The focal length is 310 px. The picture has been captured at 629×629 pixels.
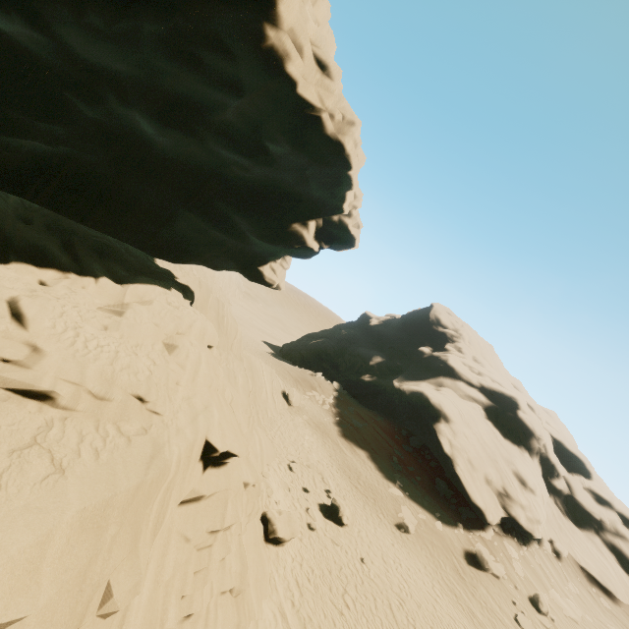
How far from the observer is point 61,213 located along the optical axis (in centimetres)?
1039

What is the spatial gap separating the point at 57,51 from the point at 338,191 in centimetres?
763

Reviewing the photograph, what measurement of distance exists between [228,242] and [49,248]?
6141mm

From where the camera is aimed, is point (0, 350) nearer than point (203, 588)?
Yes

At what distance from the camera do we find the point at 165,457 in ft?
19.7

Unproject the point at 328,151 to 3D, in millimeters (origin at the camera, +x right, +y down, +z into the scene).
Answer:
(398, -4546, 8789)

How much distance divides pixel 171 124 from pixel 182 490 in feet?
29.1

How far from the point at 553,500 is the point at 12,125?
150ft

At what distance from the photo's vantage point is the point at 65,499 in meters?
4.07

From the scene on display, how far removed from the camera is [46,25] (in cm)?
576

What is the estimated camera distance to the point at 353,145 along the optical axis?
8.77 meters

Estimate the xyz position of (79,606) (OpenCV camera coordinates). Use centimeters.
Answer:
(-293, 364, 392)

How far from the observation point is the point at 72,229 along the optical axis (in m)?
11.7

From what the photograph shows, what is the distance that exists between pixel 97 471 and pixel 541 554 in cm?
3432

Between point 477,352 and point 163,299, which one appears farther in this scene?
point 477,352

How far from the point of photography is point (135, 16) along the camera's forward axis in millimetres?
5477

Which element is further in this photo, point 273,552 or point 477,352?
point 477,352

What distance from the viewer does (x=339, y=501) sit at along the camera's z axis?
17.8 m

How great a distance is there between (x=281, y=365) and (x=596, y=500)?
1452 inches

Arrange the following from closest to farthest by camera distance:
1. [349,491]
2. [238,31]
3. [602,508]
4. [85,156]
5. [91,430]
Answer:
1. [91,430]
2. [238,31]
3. [85,156]
4. [349,491]
5. [602,508]

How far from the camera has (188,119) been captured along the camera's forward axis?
8.11 metres

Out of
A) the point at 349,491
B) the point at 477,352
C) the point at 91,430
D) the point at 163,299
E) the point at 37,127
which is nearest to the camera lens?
the point at 91,430

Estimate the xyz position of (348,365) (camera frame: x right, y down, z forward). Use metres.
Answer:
(4.91, 7.33, 45.53)
